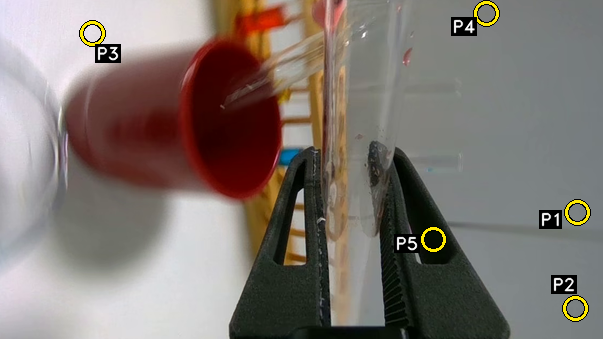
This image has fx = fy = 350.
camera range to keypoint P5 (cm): 9.7
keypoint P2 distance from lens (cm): 42.4
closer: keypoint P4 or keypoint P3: keypoint P3
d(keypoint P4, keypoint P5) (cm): 40.1
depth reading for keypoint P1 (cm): 39.8
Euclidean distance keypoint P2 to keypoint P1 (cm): 12.9
